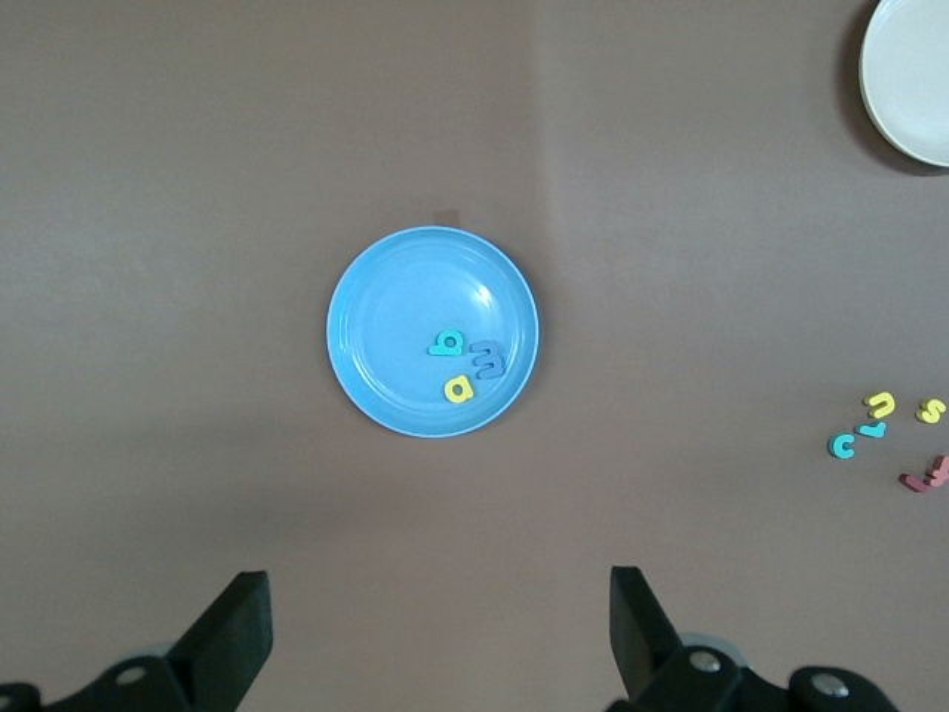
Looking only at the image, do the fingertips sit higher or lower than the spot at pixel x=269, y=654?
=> higher
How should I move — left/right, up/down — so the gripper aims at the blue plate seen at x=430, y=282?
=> left 3.7 centimeters / up 10.4 centimeters
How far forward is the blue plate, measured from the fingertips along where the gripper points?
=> 39.9 centimeters
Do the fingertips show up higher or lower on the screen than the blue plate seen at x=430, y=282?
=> lower
